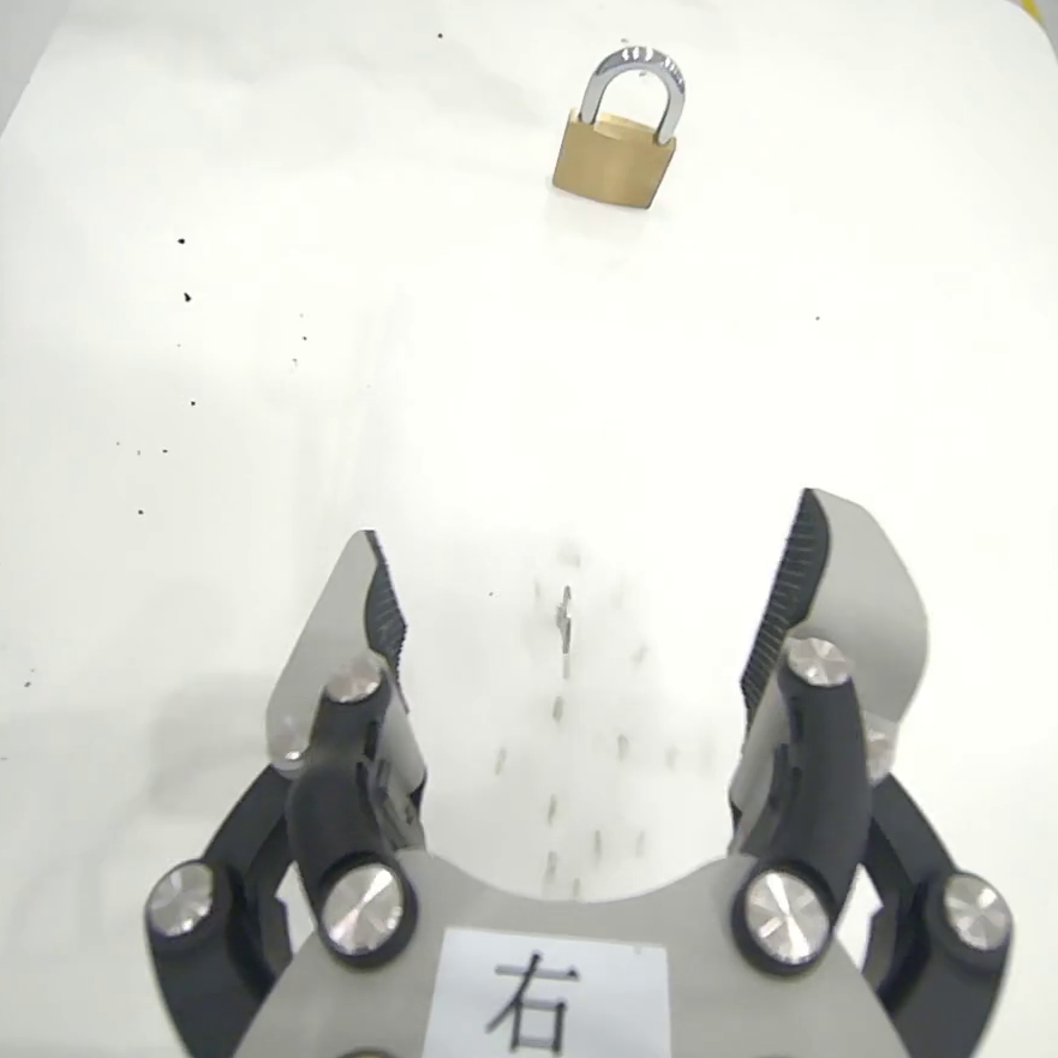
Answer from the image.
open gripper how much for the brass padlock at pixel (610, 161) (centimeters)? Reply in plain English.

The brass padlock at pixel (610, 161): about 4.1 cm.

What's the distance to the brass padlock at pixel (610, 161) from the camera position (centimeters)? Reply in plain English.

23.0 cm.

